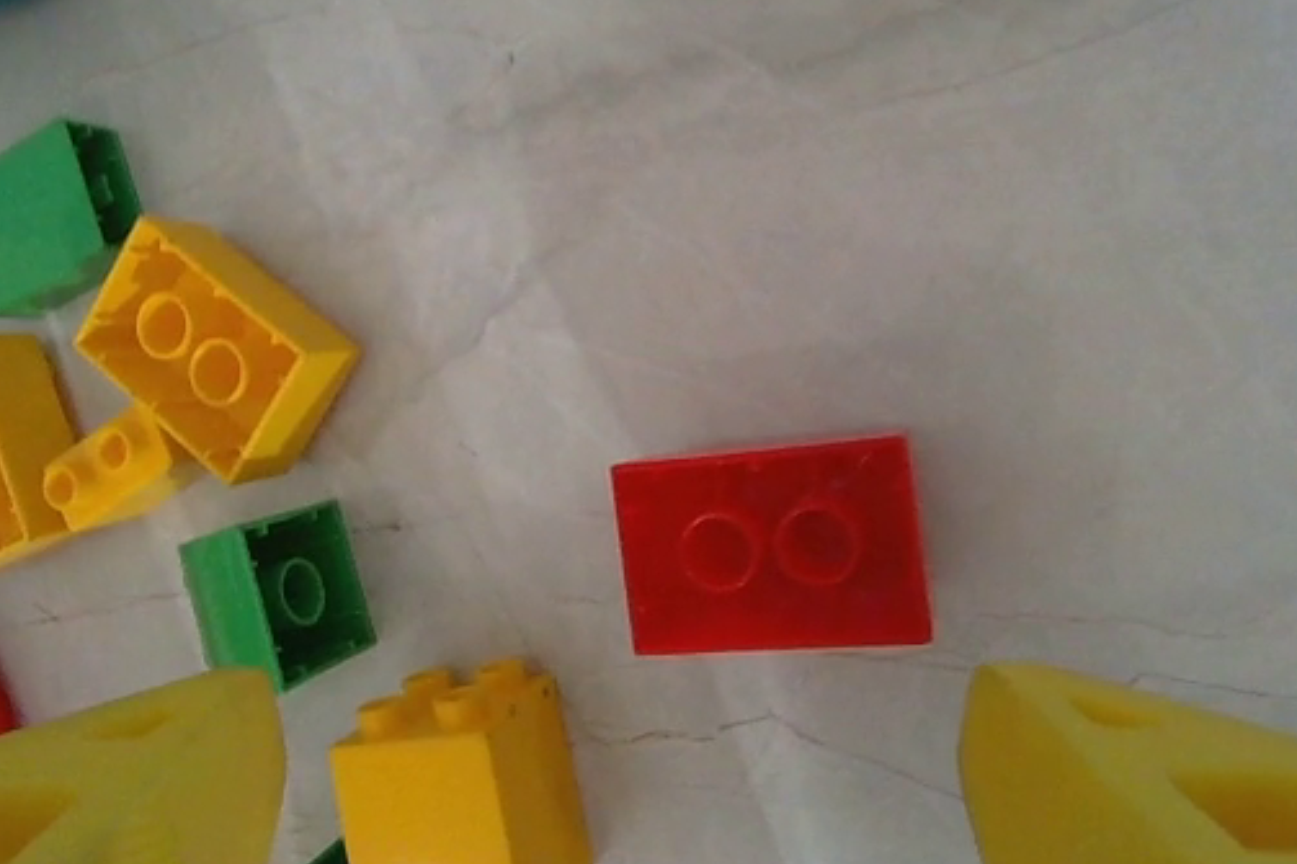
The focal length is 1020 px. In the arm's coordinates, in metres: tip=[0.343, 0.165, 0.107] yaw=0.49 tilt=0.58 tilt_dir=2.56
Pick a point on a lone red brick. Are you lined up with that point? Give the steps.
Lone red brick: pixel (772, 545)
Spot straight below the gripper: (754, 576)
Error right in the picture ≈ 0.002 m
Error up in the picture ≈ 0.004 m
Picture right, in the arm's axes = (cos(yaw), sin(yaw)) = (cos(0.49), sin(0.49)) = (0.882, 0.471)
Picture up, in the arm's axes = (-sin(yaw), cos(yaw)) = (-0.471, 0.882)
Move = error right × picture right + error up × picture up = 0.002 × (0.882, 0.471) + 0.004 × (-0.471, 0.882) = (0.000, 0.004) m
Target = tip + move = (0.343, 0.165) + (0.000, 0.004) = (0.343, 0.169) m
Distance to move = √(0.000² + 0.004²) = 0.004 m
Lined up (within 0.02 m)? 0.004 < 0.02, so yes
